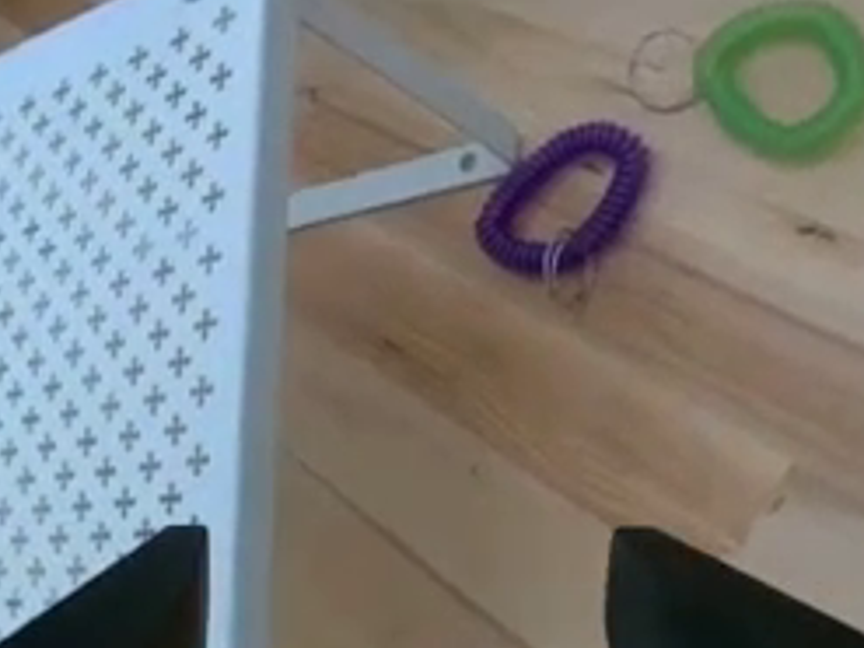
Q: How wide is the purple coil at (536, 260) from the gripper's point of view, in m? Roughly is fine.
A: 0.06 m
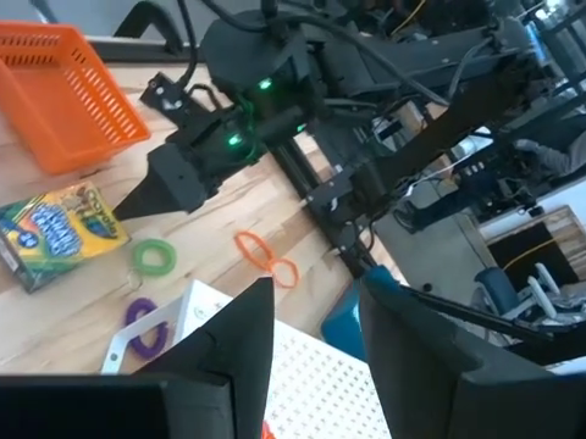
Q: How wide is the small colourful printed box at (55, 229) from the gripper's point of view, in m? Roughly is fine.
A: 0.10 m
